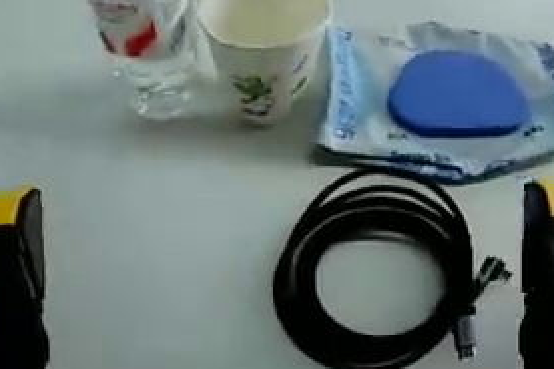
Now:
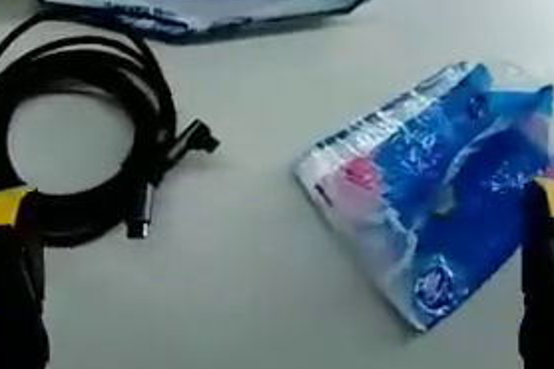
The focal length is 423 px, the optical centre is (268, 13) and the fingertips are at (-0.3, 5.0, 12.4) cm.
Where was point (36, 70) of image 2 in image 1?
[340, 223]
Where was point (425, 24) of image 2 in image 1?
out of view
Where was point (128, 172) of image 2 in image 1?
[443, 311]
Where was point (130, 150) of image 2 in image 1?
[443, 292]
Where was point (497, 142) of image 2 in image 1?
out of view
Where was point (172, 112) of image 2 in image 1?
[470, 253]
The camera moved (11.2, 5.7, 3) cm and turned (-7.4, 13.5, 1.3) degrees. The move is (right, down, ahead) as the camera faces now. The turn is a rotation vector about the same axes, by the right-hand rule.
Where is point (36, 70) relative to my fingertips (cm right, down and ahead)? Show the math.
Match in image 1: (340, 223)
Lens distortion: too large to triangulate
Depth by eye ≈ 19.7 cm
Right of the camera ≈ -12.2 cm
Down from the camera ≈ 3.0 cm
From the fingertips = (right, down, depth) − fingertips = (-12.2, 3.0, 19.7) − (-0.3, 5.0, 12.4) = (-11.9, -2.0, 7.3) cm
If I closed now, would that point be between the fingertips? no
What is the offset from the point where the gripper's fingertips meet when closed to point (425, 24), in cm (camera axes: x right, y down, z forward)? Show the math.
Match in image 1: out of view, so can't triangulate
Depth by eye ≈ 27.4 cm
Right of the camera ≈ 10.7 cm
Down from the camera ≈ 0.8 cm
From the fingertips = (right, down, depth) − fingertips = (10.7, 0.8, 27.4) − (-0.3, 5.0, 12.4) = (11.0, -4.2, 15.0) cm
If I closed now, would that point be between the fingertips? no
